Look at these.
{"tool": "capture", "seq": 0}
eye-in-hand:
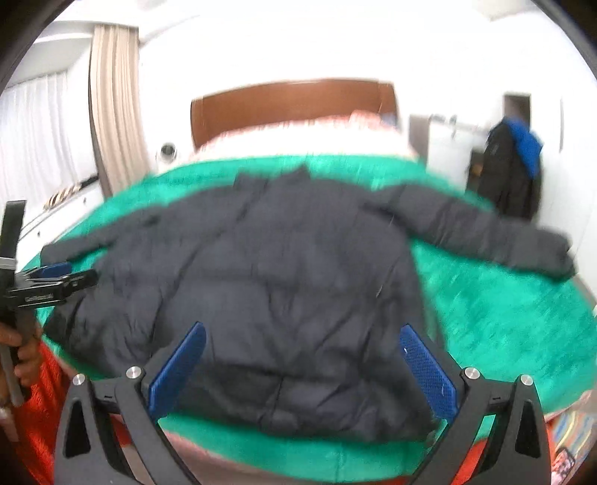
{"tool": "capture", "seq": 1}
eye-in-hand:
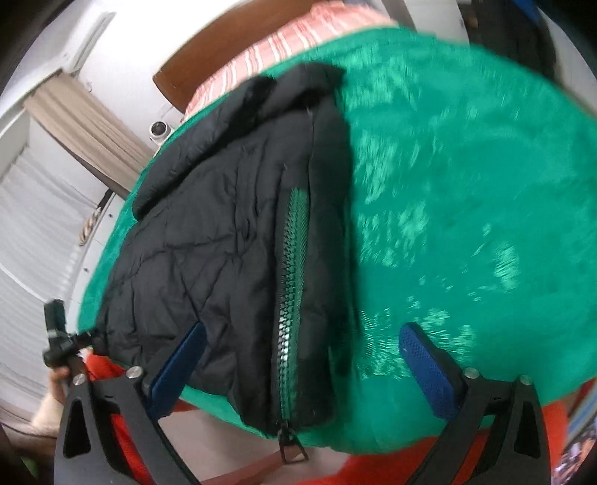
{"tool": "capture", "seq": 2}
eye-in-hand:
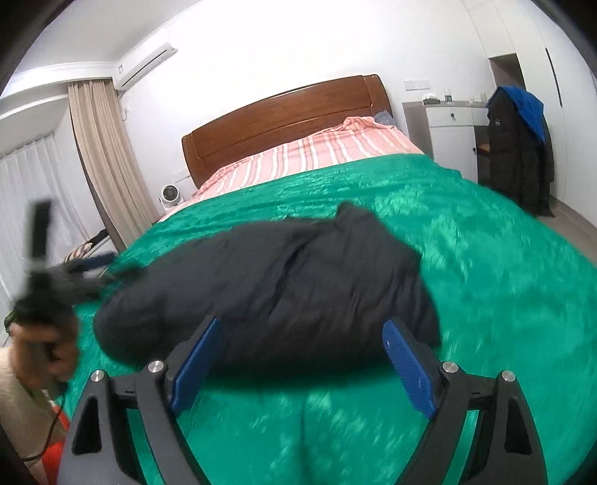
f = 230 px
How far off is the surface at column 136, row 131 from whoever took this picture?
1.71 metres.

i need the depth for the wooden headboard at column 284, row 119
1.63 metres.

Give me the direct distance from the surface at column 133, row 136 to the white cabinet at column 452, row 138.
3.03 metres.

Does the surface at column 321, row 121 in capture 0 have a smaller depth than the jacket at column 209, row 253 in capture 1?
No.

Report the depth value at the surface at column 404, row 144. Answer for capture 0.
1.41 metres.

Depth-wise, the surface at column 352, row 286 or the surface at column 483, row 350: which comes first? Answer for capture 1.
The surface at column 483, row 350.

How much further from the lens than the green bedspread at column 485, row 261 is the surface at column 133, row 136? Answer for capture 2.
1.49 metres.

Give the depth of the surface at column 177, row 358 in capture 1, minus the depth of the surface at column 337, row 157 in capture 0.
-0.98 metres.

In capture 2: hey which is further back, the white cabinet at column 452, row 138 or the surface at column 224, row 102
The surface at column 224, row 102.

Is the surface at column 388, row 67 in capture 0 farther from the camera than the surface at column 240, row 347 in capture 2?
Yes.

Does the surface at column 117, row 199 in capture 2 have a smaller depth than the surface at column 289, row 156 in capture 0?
No.

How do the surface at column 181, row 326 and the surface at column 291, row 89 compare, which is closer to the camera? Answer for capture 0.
The surface at column 181, row 326.

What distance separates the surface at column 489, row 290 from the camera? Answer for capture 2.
0.21 metres.

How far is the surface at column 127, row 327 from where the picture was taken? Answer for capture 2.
0.17 metres.

